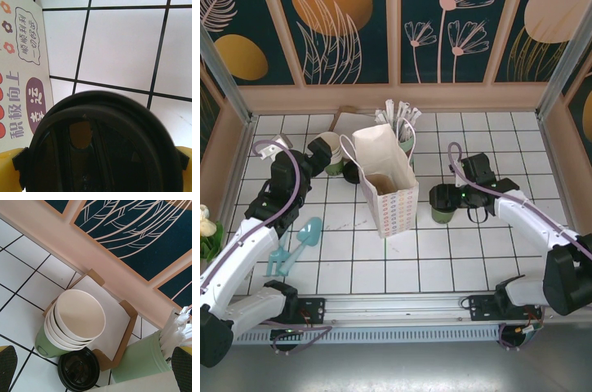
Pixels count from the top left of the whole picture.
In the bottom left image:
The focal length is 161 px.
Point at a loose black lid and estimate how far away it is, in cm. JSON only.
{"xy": [78, 369], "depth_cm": 34.1}
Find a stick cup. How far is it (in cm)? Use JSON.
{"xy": [145, 359], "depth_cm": 33.3}
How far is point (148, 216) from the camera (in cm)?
42.2
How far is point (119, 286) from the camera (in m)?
0.59
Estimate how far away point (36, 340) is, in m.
0.32
